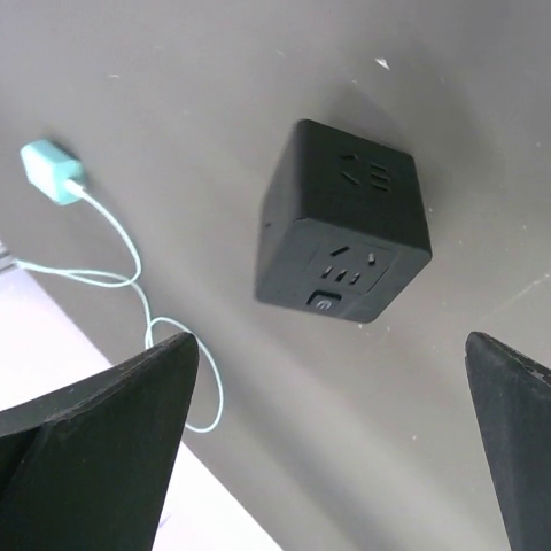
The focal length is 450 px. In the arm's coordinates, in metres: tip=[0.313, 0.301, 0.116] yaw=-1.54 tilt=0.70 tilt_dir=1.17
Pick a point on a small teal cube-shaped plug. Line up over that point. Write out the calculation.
Small teal cube-shaped plug: pixel (51, 167)
Going straight down, the gripper lands at: (409, 274)
Offset right in the image ≈ -0.357 m
Offset up in the image ≈ -0.039 m, ignoring height (the point only appears above the landing spot because of the viewpoint)
Image right, in the arm's axes = (cos(yaw), sin(yaw)) = (cos(-1.54), sin(-1.54)) = (0.031, -1.000)
Image up, in the arm's axes = (-sin(yaw), cos(yaw)) = (1.000, 0.031)
Move = offset right × image right + offset up × image up = -0.357 × (0.031, -1.000) + (-0.039) × (1.000, 0.031) = (-0.050, 0.356) m
Target = tip + move = (0.313, 0.301) + (-0.050, 0.356) = (0.263, 0.657) m
Distance to move = √((-0.050)² + 0.356²) = 0.359 m
Lined up before the move (within 0.02 m)? 0.359 ≥ 0.02, so no
